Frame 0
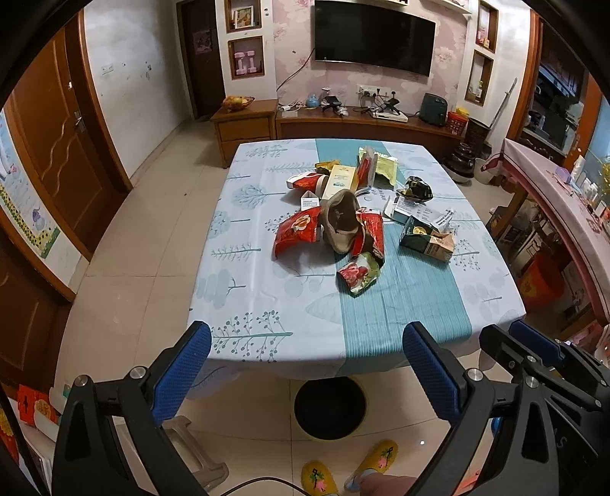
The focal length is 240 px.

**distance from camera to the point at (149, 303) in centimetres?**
approximately 105.5 cm

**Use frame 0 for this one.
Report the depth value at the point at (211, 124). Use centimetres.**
approximately 259.4 cm

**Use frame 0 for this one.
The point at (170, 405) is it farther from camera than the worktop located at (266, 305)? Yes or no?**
no

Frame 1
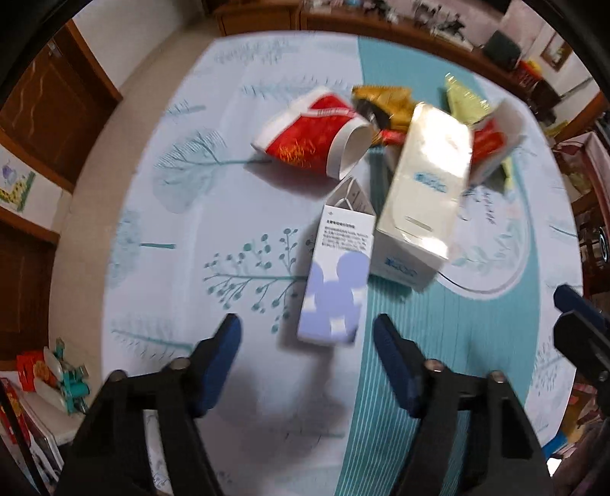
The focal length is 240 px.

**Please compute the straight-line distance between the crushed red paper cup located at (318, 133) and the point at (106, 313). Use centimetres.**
approximately 24.2 cm

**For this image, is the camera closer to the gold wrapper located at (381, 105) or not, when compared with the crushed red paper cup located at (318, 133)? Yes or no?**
no

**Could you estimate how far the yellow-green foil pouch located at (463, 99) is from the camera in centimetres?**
approximately 18.5 cm

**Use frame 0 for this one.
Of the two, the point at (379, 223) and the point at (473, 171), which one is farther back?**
the point at (473, 171)

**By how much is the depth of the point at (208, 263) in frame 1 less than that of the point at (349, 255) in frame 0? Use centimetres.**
24.1 cm

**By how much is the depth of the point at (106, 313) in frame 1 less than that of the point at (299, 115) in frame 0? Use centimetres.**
150.6 cm

